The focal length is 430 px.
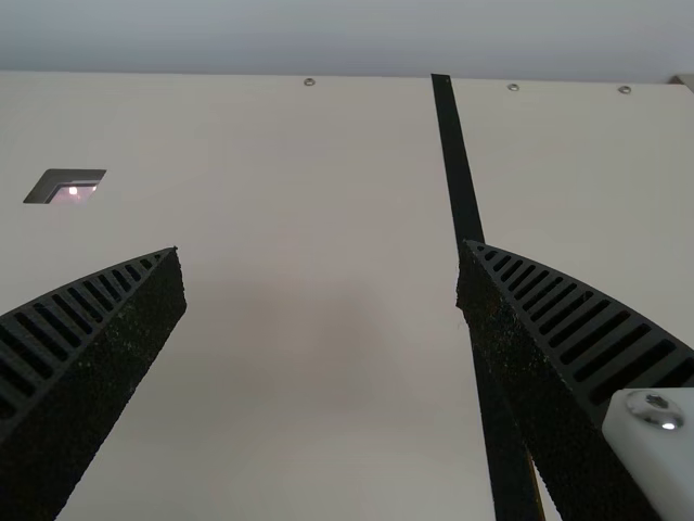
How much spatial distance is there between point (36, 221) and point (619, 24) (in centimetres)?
68.8

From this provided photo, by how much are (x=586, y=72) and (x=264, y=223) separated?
48.8 cm

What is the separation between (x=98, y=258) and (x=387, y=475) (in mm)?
289

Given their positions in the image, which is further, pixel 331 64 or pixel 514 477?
pixel 331 64

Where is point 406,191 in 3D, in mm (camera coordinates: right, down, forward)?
(56, -66, 410)

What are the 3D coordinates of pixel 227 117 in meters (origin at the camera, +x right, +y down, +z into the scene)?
(-0.138, -0.162, 0.485)

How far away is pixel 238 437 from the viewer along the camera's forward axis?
0.884 ft

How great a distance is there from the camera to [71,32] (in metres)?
0.557

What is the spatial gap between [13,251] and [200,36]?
0.359m

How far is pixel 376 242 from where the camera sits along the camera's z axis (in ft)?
1.215

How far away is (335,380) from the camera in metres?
0.294

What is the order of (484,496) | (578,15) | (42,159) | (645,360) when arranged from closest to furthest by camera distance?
(645,360) → (484,496) → (42,159) → (578,15)

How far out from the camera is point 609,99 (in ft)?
1.677

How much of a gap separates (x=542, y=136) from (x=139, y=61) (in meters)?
0.534

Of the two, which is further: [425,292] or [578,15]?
[578,15]

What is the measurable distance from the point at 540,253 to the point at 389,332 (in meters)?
0.155

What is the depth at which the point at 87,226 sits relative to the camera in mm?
382

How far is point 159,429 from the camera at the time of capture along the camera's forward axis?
0.896 ft

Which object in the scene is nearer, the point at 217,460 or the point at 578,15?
the point at 217,460

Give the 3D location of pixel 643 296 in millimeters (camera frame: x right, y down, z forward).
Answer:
(236, 29, 336)

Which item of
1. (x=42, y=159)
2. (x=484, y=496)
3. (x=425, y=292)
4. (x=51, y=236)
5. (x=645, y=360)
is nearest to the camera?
(x=645, y=360)

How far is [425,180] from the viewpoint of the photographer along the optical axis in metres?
0.420

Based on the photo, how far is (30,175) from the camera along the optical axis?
424mm
